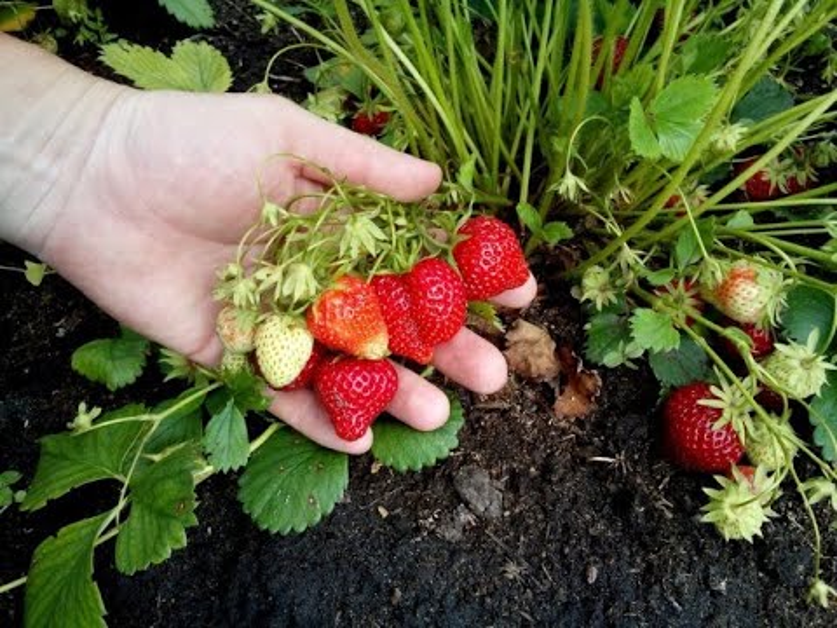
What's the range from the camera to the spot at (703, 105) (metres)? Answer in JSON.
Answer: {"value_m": 0.431}
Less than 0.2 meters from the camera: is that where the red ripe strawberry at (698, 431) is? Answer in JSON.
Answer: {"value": false}
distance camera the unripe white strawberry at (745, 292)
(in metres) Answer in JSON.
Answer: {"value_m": 0.477}
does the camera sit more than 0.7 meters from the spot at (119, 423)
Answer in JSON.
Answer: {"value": false}
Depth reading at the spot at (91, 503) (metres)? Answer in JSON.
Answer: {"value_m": 0.514}
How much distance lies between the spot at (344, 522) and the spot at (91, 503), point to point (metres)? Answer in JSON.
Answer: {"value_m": 0.100}
